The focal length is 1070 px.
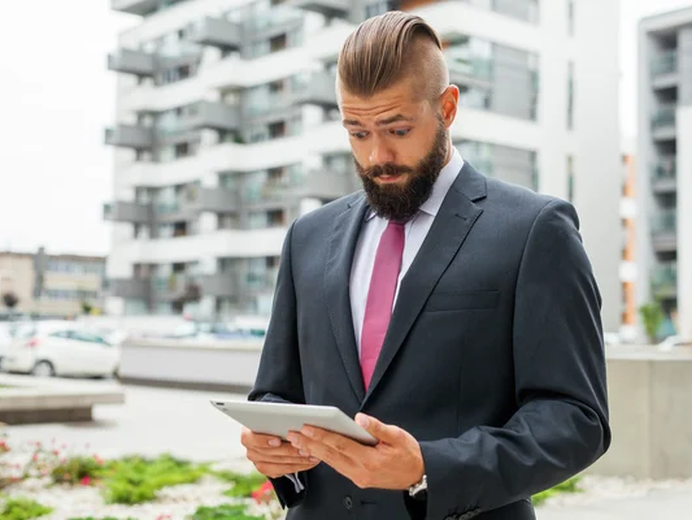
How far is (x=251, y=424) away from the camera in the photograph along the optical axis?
2.01 m

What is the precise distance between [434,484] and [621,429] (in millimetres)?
8056

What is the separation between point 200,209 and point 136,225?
30.3 feet

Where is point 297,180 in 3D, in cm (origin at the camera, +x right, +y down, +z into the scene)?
(-228, -378, 5073)

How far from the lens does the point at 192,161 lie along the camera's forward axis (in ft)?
187

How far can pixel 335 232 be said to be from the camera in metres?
2.33

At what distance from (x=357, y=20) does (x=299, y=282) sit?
48837 millimetres

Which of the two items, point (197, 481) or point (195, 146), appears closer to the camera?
point (197, 481)

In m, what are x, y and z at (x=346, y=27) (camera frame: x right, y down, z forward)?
(0.00, -10.37, 47.91)

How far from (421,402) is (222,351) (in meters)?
20.3

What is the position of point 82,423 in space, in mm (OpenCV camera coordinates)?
(-3619, 2238, 14706)

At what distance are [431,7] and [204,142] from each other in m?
17.8

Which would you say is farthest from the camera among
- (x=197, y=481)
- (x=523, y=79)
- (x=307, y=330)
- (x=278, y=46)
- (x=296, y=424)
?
(x=278, y=46)

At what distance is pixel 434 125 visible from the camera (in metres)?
2.12

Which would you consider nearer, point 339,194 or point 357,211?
point 357,211

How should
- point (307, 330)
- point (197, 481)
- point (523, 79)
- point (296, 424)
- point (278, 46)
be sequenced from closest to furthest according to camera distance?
point (296, 424)
point (307, 330)
point (197, 481)
point (523, 79)
point (278, 46)

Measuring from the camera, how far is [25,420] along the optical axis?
14380mm

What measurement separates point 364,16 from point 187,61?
48.3 feet

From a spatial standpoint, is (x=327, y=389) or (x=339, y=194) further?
(x=339, y=194)

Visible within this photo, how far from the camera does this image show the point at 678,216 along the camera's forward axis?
2061 inches

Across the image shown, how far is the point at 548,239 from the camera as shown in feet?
6.68

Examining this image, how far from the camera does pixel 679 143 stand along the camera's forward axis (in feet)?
172

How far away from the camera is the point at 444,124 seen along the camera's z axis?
2.16 metres
